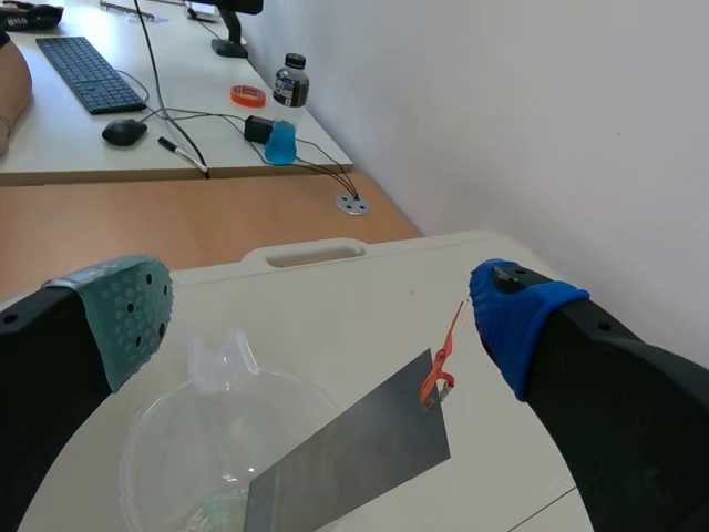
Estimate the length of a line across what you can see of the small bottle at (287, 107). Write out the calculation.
Real size ≈ 22.1 cm
Endpoints: (277, 164), (297, 54)
Size in pixels = √((297 - 277)² + (164 - 54)²) = 112 px
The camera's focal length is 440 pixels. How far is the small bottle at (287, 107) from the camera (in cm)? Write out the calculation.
Distance from the camera = focal length · real size / size in pixels = 440 · 22.1 / 112 = 86.8 cm
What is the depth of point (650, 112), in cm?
50.9
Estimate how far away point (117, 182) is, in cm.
76.7
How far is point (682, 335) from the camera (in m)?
0.520
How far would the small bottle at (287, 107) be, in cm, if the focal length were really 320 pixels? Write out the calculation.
Distance from the camera = focal length · real size / size in pixels = 320 · 22.1 / 112 = 63.1 cm
